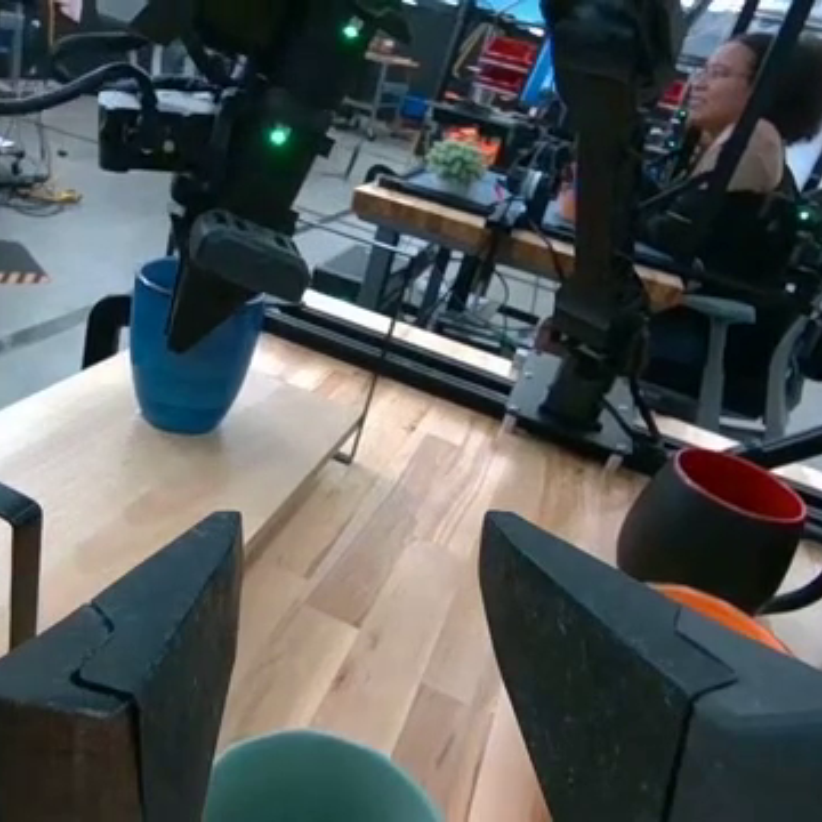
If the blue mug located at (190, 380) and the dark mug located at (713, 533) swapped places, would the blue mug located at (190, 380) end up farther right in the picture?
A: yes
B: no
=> A: yes
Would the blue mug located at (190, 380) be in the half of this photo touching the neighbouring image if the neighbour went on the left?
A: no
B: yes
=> B: yes
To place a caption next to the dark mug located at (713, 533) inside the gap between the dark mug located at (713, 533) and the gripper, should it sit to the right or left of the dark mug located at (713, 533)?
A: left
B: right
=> A: left
